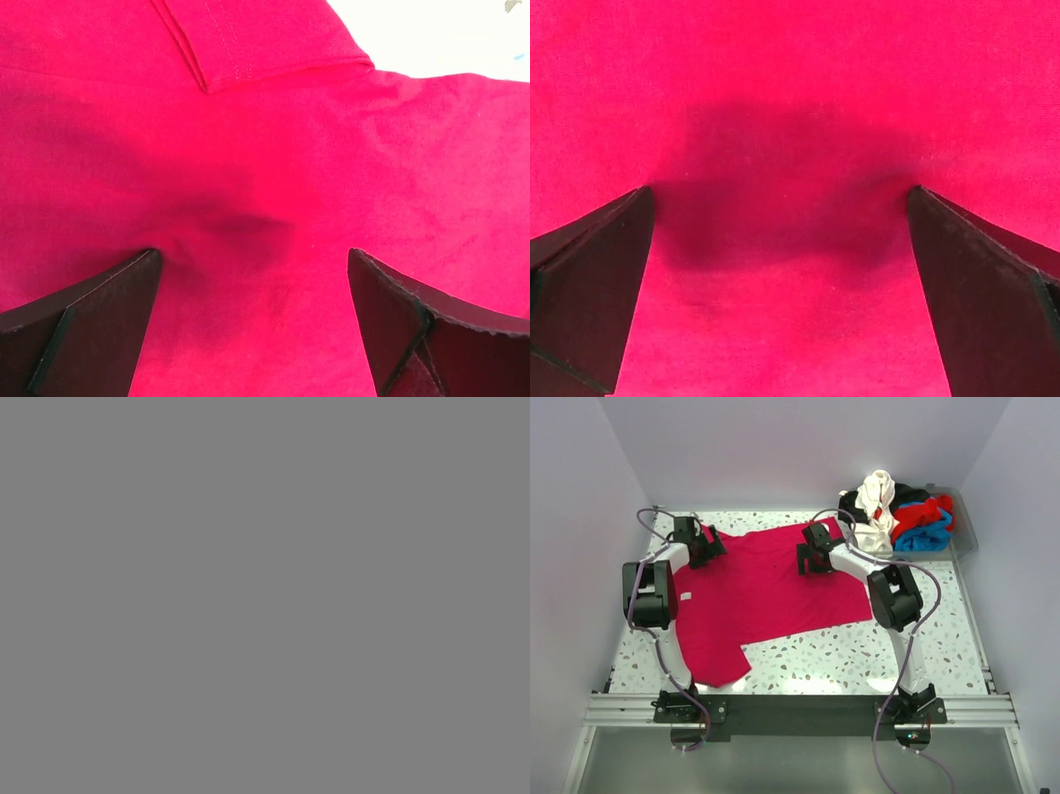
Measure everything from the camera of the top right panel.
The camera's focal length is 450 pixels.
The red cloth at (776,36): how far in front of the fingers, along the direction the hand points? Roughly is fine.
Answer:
~1in
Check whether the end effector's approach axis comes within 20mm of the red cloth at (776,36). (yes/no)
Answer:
No
